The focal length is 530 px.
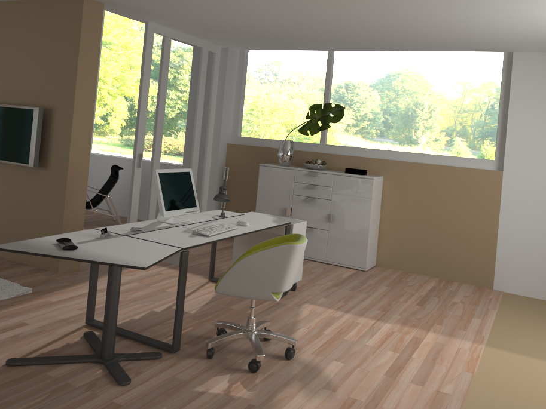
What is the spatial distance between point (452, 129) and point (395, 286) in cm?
194

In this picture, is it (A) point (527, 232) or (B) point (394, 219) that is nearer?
(A) point (527, 232)

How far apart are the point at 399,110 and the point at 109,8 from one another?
11.6 ft

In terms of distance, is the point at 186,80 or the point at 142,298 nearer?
the point at 142,298

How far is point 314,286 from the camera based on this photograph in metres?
5.44

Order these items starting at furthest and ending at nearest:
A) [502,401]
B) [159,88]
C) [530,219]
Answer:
[159,88], [530,219], [502,401]

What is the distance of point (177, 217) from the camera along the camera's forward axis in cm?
464

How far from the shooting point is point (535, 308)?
17.5 feet

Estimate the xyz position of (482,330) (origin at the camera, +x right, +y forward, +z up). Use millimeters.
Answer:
(1754, 4564, -1045)

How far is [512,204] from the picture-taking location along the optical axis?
5741mm

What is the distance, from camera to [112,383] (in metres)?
3.16

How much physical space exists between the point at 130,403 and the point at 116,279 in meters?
0.73

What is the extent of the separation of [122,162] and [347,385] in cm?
596

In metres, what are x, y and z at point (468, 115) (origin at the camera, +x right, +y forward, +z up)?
(2.26, 5.96, 1.02)

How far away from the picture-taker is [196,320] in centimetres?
422

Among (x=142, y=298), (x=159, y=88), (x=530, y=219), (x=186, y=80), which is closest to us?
(x=142, y=298)

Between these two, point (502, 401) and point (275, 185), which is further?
point (275, 185)

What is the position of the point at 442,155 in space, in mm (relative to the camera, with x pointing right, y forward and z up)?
(1989, 6129, 573)

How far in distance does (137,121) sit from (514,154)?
13.8 ft

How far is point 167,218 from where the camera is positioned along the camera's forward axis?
4456 millimetres

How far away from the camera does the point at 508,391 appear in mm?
3483

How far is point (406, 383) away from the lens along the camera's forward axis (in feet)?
11.4

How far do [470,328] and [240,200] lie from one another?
144 inches
